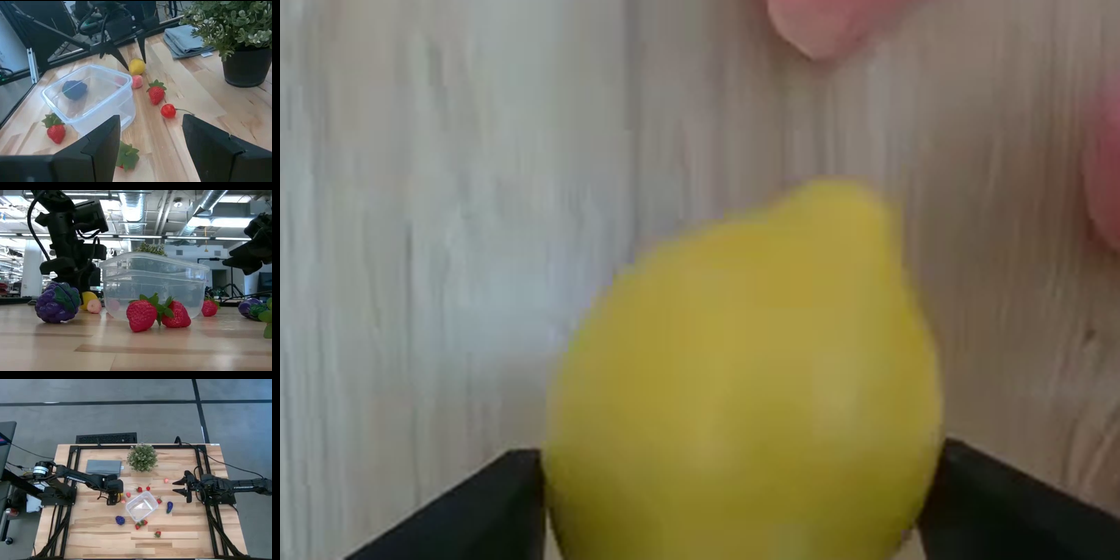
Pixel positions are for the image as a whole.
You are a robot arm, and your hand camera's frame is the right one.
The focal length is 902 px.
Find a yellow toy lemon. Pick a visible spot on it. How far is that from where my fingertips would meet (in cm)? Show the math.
Where the fingertips would meet: at (726, 485), depth ≈ 11.0 cm
Yellow toy lemon: at (747, 436), depth ≈ 9.0 cm
Forward = object depth - fingertip depth = 9.0 - 11.0 = -2.0 cm
Right of the fingertips ≈ 0.0 cm
Down from the fingertips ≈ -0.8 cm
Straight-line distance = √(forward² + right² + down²) = √((-2.0)² + 0.0² + (-0.8)²) = 2.2 cm
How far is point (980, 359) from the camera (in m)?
0.122
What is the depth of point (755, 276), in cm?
9.9
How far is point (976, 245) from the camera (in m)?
0.121
